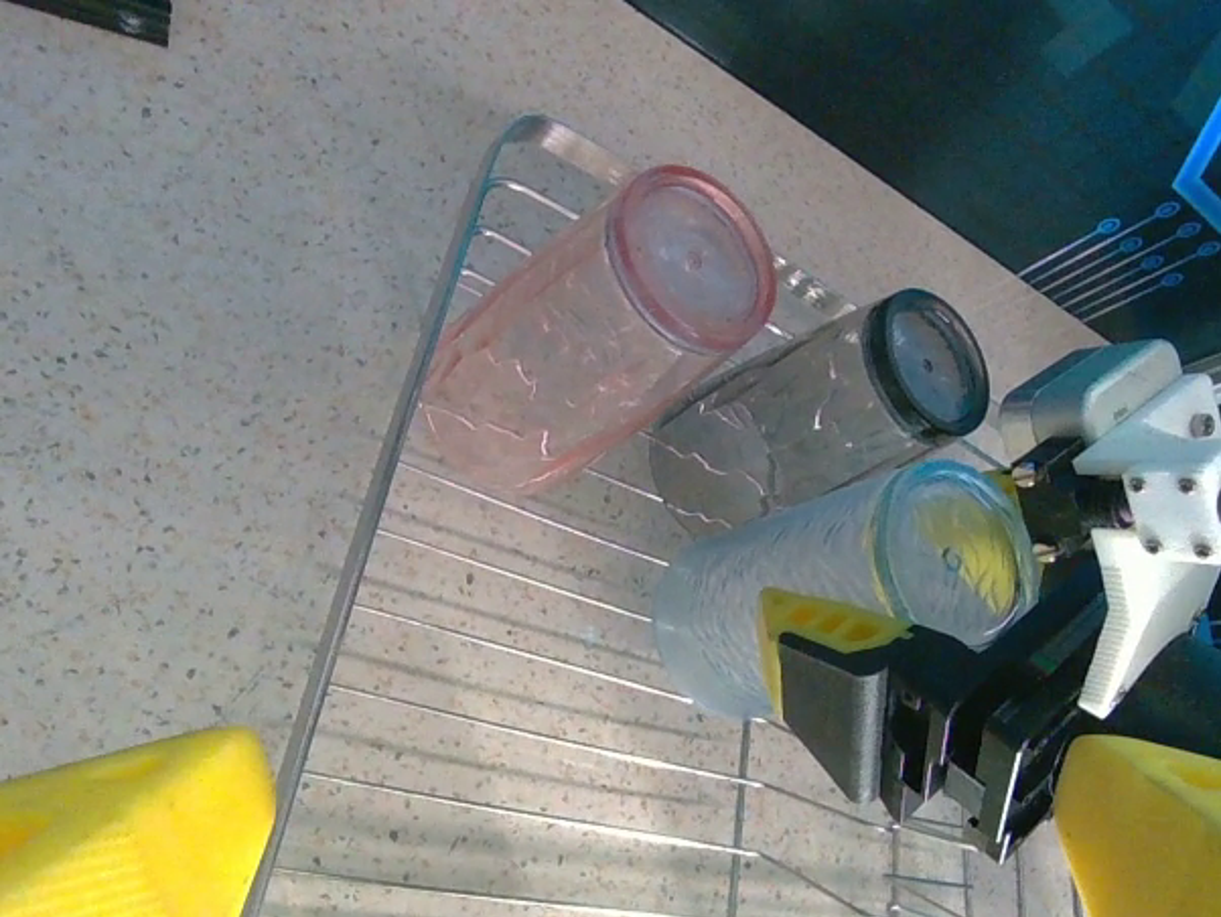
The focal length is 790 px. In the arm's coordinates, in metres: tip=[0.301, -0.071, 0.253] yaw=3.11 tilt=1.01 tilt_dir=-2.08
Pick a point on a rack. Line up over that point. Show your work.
Rack: at (508, 800)
Spot straight below the gripper: (256, 787)
Gap right in the picture: about 0.097 m
Gap up in the picture: about -0.003 m
Picture right, in the arm's axes = (cos(yaw), sin(yaw)) = (cos(3.11), sin(3.11)) = (-1.000, 0.032)
Picture up, in the arm's axes = (-sin(yaw), cos(yaw)) = (-0.032, -1.000)
Move = gap right * picture right + gap up * picture up = 0.097 * (-1.000, 0.032) + (-0.003) * (-0.032, -1.000) = (-0.097, 0.006) m
Goal = tip + move = (0.301, -0.071) + (-0.097, 0.006) = (0.204, -0.065) m
Distance to move = sqrt((-0.097)^2 + 0.006^2) = 0.097 m
Lined up before the move (within 0.02 m)? 0.097 >= 0.02, so no
